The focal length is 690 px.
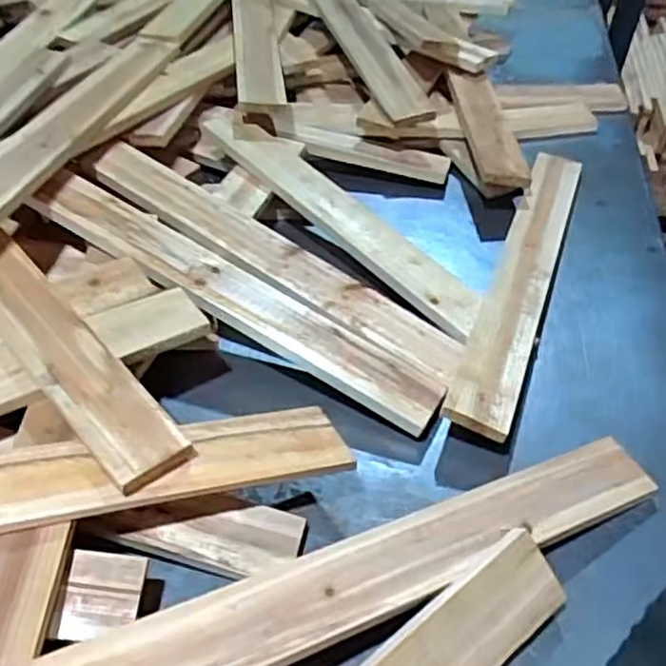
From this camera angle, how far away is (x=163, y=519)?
0.536 m

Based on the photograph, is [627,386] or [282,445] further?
[627,386]

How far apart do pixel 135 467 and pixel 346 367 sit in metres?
0.223

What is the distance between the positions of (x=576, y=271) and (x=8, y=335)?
615 mm

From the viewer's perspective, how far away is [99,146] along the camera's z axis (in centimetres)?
79.9

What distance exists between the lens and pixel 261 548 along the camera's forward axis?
0.534m

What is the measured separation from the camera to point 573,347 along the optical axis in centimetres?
71.9

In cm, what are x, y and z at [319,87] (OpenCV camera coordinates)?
(-2.1, -38.2, 107.2)

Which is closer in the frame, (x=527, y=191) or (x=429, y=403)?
(x=429, y=403)

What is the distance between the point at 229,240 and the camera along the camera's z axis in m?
0.725

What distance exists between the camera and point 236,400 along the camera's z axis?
2.198 ft

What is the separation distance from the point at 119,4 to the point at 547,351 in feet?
3.221

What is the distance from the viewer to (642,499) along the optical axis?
1.879ft

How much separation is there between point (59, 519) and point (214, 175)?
1.789 ft

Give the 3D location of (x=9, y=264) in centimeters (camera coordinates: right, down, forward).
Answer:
(-28.7, -6.0, 61.1)

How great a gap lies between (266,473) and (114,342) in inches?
7.07

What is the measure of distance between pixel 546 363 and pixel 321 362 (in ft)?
0.769

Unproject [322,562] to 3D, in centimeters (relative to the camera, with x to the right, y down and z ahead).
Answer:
(-0.8, 16.0, 48.1)

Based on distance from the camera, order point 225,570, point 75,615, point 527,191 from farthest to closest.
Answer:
point 527,191 > point 225,570 > point 75,615

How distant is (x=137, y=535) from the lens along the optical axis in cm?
52.6

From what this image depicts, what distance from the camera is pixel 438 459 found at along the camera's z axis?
614 mm

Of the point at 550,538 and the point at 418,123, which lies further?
the point at 418,123

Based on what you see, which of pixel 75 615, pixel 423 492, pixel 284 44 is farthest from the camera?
pixel 284 44
